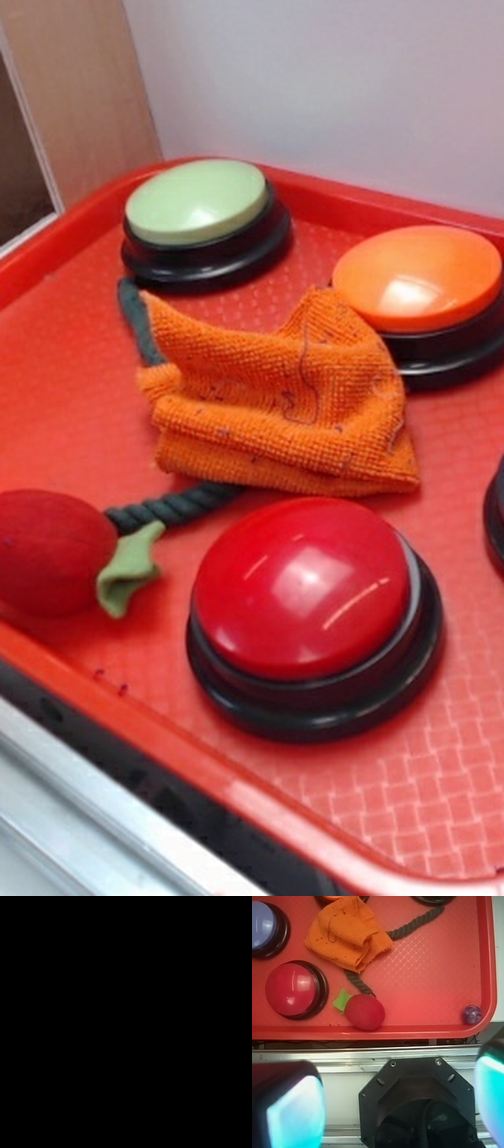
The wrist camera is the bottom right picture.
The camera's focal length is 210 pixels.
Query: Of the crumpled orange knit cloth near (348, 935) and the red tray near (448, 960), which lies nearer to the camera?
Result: the crumpled orange knit cloth
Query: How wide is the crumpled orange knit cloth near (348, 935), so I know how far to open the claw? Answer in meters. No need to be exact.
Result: 0.09 metres
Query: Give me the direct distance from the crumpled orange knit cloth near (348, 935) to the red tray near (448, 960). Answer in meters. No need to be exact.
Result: 0.15 metres
